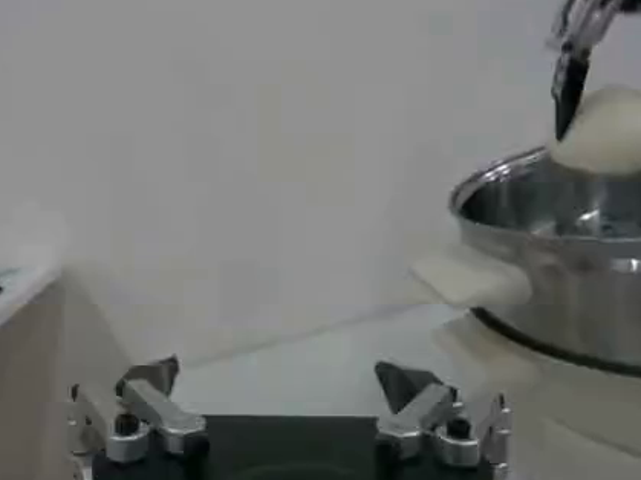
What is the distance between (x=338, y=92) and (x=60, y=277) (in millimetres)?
487

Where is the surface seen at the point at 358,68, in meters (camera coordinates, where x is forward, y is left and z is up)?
(0.664, -0.047, 0.222)

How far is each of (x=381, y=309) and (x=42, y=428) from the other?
59.6 centimetres

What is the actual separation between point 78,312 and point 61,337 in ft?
0.18

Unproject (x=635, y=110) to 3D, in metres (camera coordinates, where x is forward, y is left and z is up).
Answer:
(0.374, -0.212, 0.088)

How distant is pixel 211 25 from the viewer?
0.64 m

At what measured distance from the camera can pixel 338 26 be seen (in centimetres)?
64.9

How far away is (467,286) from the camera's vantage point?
30.6cm

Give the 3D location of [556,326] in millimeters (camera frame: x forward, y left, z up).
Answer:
(288, -125, -46)

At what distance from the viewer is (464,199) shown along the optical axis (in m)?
0.41

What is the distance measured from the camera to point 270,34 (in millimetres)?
646

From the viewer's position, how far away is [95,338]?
29.47 inches

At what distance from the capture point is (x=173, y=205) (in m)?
0.70

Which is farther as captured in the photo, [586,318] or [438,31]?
[438,31]

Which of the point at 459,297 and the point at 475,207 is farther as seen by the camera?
the point at 475,207

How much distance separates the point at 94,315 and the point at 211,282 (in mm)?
195

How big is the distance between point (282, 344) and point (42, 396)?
41.3 centimetres

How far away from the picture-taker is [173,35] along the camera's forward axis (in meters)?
0.64

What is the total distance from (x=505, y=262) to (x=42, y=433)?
0.82m

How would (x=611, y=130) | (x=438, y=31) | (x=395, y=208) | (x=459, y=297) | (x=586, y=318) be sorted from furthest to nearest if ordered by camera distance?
1. (x=395, y=208)
2. (x=438, y=31)
3. (x=611, y=130)
4. (x=459, y=297)
5. (x=586, y=318)

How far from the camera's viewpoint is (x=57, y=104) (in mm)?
651

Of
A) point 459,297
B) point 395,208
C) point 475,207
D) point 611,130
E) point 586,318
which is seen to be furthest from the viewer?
point 395,208

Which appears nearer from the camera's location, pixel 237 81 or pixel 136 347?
pixel 237 81
